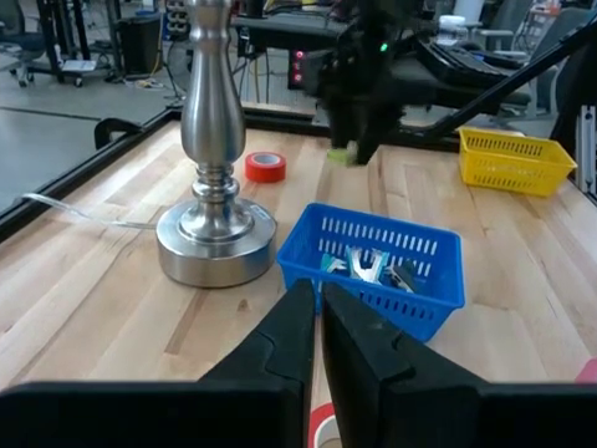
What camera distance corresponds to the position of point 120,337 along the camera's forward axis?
326mm

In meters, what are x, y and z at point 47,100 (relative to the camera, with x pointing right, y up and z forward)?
(-2.065, 1.019, 3.206)

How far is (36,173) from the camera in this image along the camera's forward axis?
7.098ft

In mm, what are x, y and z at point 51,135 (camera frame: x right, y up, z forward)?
(-1664, 599, 2625)

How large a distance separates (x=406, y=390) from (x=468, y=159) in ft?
2.075

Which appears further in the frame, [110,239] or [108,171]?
[108,171]

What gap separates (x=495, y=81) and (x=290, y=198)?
71.5 cm

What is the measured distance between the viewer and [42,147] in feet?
8.028

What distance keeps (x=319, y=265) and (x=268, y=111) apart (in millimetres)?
523

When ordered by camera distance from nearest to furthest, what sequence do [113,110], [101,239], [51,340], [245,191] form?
[51,340]
[101,239]
[245,191]
[113,110]

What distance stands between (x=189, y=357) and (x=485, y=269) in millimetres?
324

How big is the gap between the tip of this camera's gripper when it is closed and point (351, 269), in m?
0.298

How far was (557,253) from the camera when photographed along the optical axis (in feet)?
1.607

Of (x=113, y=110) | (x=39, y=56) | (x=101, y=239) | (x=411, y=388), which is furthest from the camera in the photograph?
(x=39, y=56)

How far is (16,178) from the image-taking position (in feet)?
6.909

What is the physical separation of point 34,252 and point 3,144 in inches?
103.49

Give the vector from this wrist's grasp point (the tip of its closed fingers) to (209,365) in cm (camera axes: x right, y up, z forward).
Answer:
(-7.5, -9.1, 20.2)

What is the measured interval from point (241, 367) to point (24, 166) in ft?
8.827

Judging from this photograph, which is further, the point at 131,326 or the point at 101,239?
the point at 101,239

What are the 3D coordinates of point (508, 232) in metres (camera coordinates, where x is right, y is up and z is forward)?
(0.268, -0.011, 0.526)

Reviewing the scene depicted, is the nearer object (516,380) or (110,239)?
(516,380)

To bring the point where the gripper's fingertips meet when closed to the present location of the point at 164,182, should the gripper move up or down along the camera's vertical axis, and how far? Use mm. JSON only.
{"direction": "up", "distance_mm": 79}

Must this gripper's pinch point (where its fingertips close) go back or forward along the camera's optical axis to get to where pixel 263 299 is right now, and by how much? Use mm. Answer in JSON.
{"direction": "forward", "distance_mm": 270}

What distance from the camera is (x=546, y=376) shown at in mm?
329

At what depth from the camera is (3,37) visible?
343.3 cm

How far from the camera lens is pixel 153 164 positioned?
0.604 m

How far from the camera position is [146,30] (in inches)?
141.88
